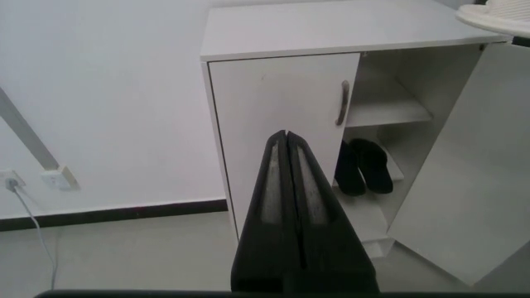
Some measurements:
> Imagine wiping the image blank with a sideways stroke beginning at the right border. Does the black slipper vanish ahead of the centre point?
yes
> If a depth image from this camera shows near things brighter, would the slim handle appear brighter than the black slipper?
yes
